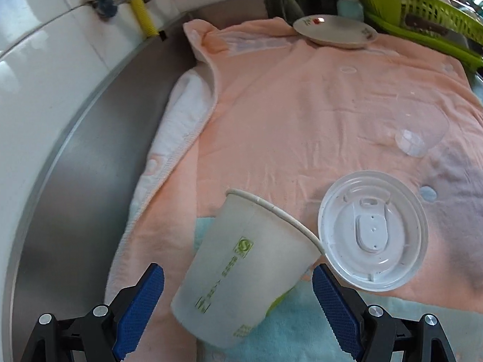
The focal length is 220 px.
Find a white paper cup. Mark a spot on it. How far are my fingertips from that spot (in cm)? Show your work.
Where the fingertips would meet: at (237, 264), depth ~ 13.1 cm
White paper cup: at (255, 251), depth ~ 10.9 cm
Forward = object depth - fingertip depth = 10.9 - 13.1 = -2.2 cm
Right of the fingertips ~ 0.9 cm
Down from the fingertips ~ -1.3 cm
Distance = sqrt(forward**2 + right**2 + down**2) = sqrt((-2.2)**2 + 0.9**2 + (-1.3)**2) = 2.7 cm
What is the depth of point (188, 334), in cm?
14.2
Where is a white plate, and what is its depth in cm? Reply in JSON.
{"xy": [317, 31], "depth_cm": 32.5}
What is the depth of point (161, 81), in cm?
24.9
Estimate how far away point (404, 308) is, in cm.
11.6
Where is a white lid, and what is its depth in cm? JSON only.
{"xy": [372, 221], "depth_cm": 14.9}
